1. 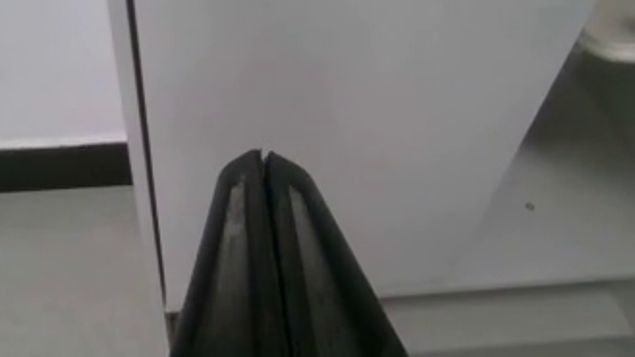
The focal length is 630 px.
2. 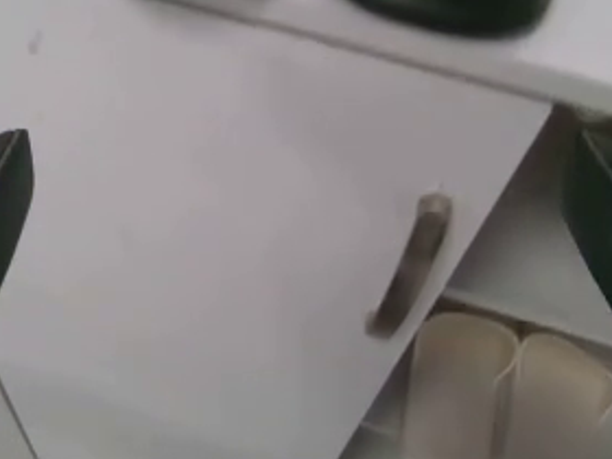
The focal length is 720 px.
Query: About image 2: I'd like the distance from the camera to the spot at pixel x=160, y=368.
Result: Depth: 441mm.
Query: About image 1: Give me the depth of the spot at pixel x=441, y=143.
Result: 446mm.
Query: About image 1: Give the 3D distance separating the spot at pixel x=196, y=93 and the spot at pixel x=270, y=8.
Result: approx 68mm
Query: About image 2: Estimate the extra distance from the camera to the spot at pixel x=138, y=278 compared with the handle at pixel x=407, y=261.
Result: I'd say 71mm.
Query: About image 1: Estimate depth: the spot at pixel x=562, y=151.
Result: It's 731mm away.
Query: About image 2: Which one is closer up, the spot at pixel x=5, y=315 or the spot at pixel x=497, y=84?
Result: The spot at pixel x=497, y=84.
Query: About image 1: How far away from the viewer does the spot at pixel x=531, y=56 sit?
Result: About 405mm from the camera.
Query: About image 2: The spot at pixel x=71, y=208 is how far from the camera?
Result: I'd say 323mm.
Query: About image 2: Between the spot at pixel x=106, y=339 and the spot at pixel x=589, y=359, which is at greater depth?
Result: The spot at pixel x=589, y=359 sits farther back.
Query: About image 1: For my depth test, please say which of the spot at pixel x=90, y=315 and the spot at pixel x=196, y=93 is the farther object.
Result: I'd go with the spot at pixel x=90, y=315.
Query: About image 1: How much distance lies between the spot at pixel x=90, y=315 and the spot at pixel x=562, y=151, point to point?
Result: approx 551mm
